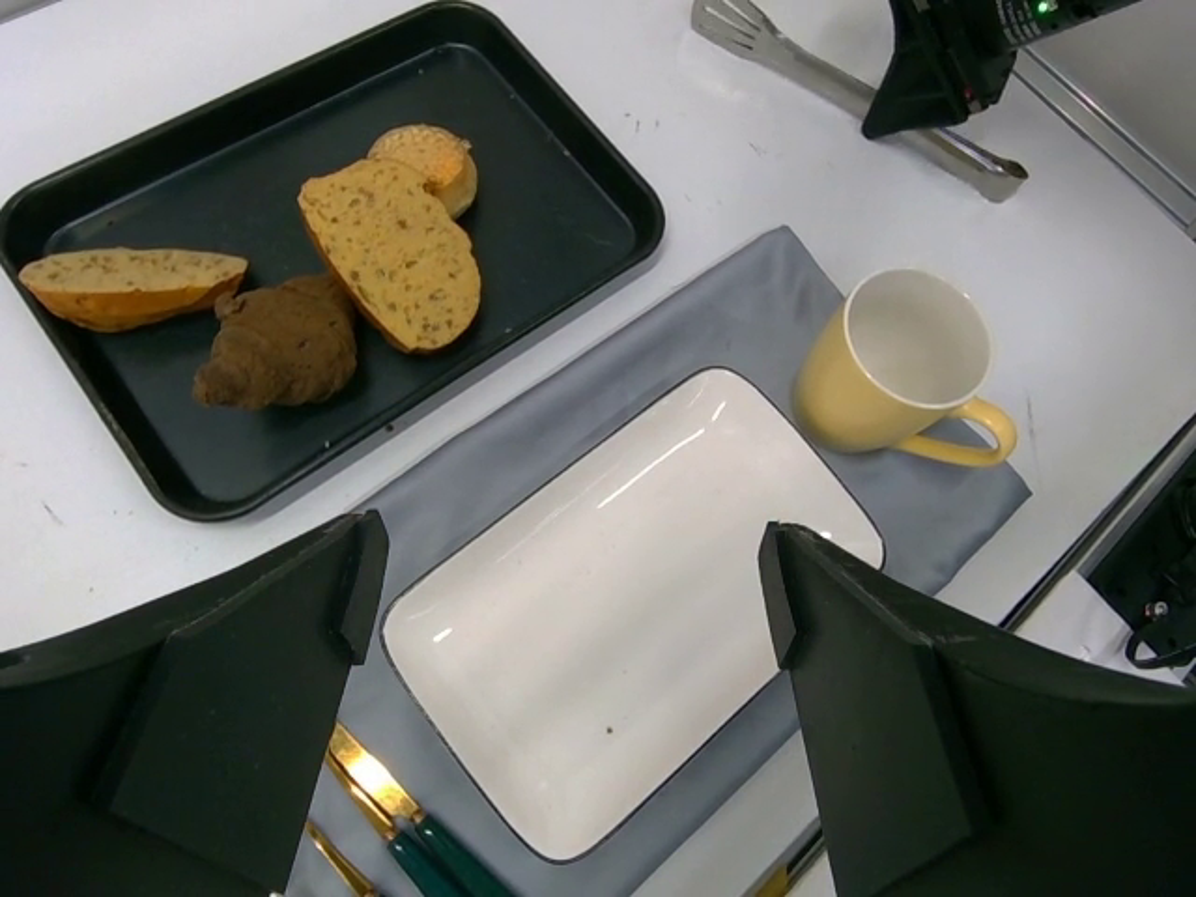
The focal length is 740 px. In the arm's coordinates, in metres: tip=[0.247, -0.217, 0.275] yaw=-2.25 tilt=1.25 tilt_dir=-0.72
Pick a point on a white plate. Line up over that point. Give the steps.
White plate: at (636, 563)
Going straight down, the gripper lands at: (520, 658)
Error right in the image ≈ 0.061 m
Error up in the image ≈ 0.052 m
Image right, in the arm's axes = (cos(yaw), sin(yaw)) = (cos(-2.25), sin(-2.25)) = (-0.628, -0.778)
Image up, in the arm's axes = (-sin(yaw), cos(yaw)) = (0.778, -0.628)
Move = error right × image right + error up × image up = 0.061 × (-0.628, -0.778) + 0.052 × (0.778, -0.628) = (0.002, -0.080) m
New position = tip + move = (0.247, -0.217) + (0.002, -0.080) = (0.249, -0.297) m
Distance to move = √(0.002² + (-0.080)²) = 0.080 m
Lined up already (within 0.02 m)? 0.080 ≥ 0.02, so no
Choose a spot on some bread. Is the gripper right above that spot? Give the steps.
Bread: at (131, 284)
Going straight down, the gripper lands at: (520, 658)
Error right in the image ≈ -0.219 m
Error up in the image ≈ 0.185 m
Image right, in the arm's axes = (cos(yaw), sin(yaw)) = (cos(-2.25), sin(-2.25)) = (-0.628, -0.778)
Image up, in the arm's axes = (-sin(yaw), cos(yaw)) = (0.778, -0.628)
Move = error right × image right + error up × image up = -0.219 × (-0.628, -0.778) + 0.185 × (0.778, -0.628) = (0.281, 0.054) m
New position = tip + move = (0.247, -0.217) + (0.281, 0.054) = (0.528, -0.163) m
Distance to move = √(0.281² + 0.054²) = 0.286 m
Lined up (within 0.02 m)? 0.286 ≥ 0.02, so no
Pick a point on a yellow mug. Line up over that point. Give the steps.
Yellow mug: at (897, 365)
Going straight down, the gripper lands at: (520, 658)
Error right in the image ≈ 0.208 m
Error up in the image ≈ 0.164 m
Image right, in the arm's axes = (cos(yaw), sin(yaw)) = (cos(-2.25), sin(-2.25)) = (-0.628, -0.778)
Image up, in the arm's axes = (-sin(yaw), cos(yaw)) = (0.778, -0.628)
Move = error right × image right + error up × image up = 0.208 × (-0.628, -0.778) + 0.164 × (0.778, -0.628) = (-0.003, -0.265) m
New position = tip + move = (0.247, -0.217) + (-0.003, -0.265) = (0.244, -0.482) m
Distance to move = √((-0.003)² + (-0.265)²) = 0.265 m
Lined up already (within 0.02 m)? 0.265 ≥ 0.02, so no
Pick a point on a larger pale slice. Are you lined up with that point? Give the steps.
Larger pale slice: at (395, 253)
Going straight down, the gripper lands at: (520, 658)
Error right in the image ≈ -0.082 m
Error up in the image ≈ 0.216 m
Image right, in the arm's axes = (cos(yaw), sin(yaw)) = (cos(-2.25), sin(-2.25)) = (-0.628, -0.778)
Image up, in the arm's axes = (-sin(yaw), cos(yaw)) = (0.778, -0.628)
Move = error right × image right + error up × image up = -0.082 × (-0.628, -0.778) + 0.216 × (0.778, -0.628) = (0.220, -0.072) m
New position = tip + move = (0.247, -0.217) + (0.220, -0.072) = (0.467, -0.289) m
Distance to move = √(0.220² + (-0.072)²) = 0.231 m
Lined up (within 0.02 m)? 0.231 ≥ 0.02, so no
